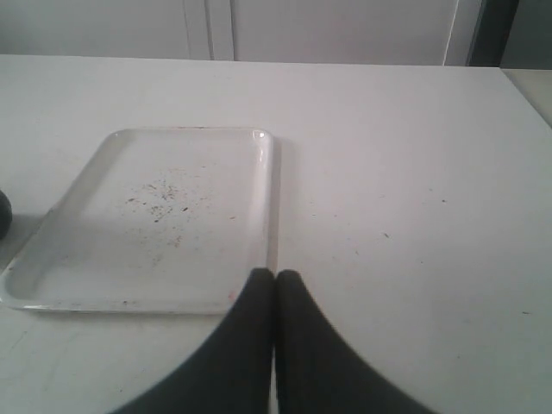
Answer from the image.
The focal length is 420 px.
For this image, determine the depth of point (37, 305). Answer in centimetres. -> 30.6 centimetres
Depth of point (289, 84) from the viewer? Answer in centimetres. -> 63.6 centimetres
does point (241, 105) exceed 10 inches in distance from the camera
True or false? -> True
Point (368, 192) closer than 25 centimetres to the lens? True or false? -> False
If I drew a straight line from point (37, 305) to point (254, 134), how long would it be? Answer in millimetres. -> 283 millimetres
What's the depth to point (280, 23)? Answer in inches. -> 44.0 inches
